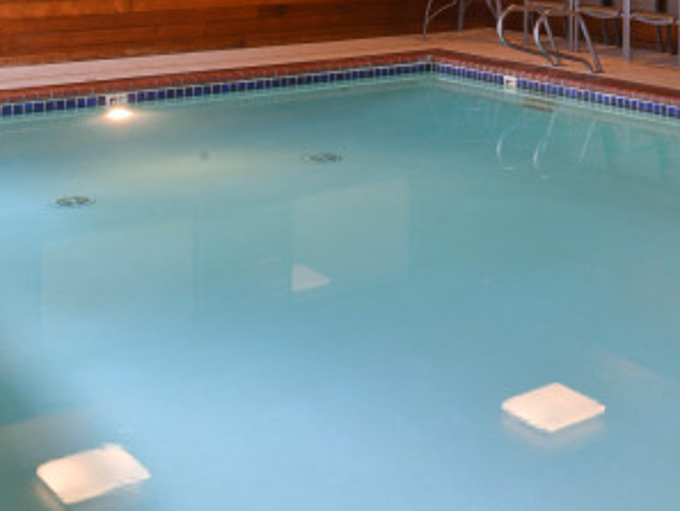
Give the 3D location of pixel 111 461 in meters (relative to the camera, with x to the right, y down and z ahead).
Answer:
(-0.54, 0.50, 3.35)

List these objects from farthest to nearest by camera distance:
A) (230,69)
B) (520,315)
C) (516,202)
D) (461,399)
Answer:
1. (230,69)
2. (516,202)
3. (520,315)
4. (461,399)

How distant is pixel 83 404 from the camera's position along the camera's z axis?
3.72 m

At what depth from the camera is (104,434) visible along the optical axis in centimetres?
351

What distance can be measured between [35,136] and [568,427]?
477 cm

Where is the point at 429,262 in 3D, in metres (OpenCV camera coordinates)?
(0.33, 0.03, 4.92)

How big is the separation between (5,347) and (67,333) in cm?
19

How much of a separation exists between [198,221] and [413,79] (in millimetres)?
3917

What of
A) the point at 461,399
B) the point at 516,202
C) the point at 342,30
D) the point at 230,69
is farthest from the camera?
the point at 342,30

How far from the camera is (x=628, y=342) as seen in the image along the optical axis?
396 centimetres

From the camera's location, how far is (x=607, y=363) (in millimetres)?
3798

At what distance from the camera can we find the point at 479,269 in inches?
189

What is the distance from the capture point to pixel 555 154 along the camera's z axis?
6696 mm

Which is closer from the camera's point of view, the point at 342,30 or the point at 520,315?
the point at 520,315

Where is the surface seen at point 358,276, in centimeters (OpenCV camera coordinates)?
(7, 7, 479)

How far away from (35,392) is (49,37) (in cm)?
606

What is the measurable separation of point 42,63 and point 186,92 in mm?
1480

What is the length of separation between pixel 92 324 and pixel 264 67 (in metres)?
4.72

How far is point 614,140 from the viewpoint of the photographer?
6.99 meters

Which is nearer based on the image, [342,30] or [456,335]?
[456,335]

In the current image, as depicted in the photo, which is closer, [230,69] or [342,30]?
[230,69]

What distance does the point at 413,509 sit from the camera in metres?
2.98

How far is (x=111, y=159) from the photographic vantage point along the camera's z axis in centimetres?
684
